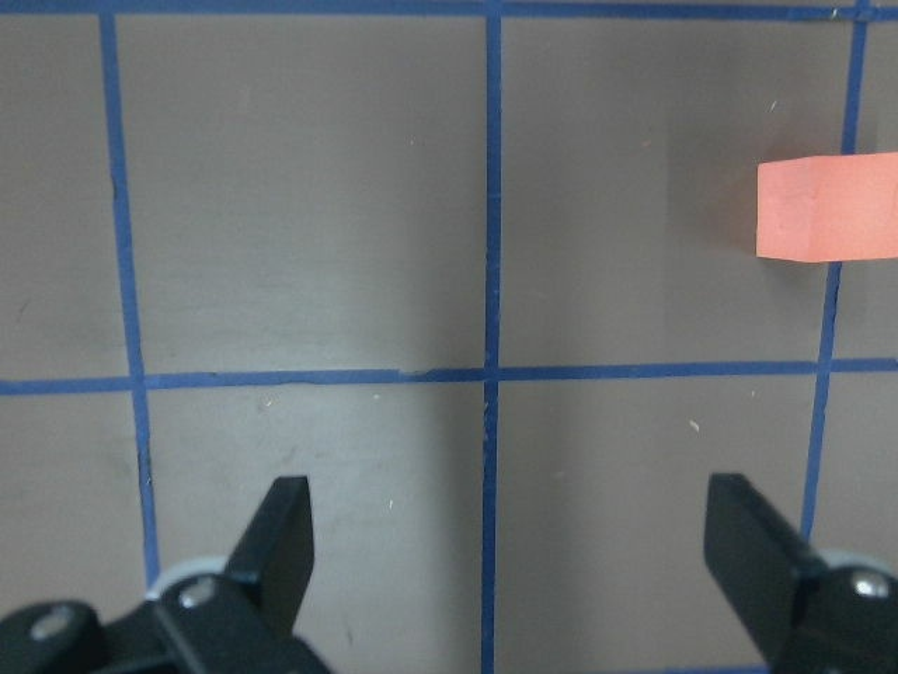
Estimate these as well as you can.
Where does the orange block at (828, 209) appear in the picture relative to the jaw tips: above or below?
Above.

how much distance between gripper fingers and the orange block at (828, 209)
About 13.0 inches.

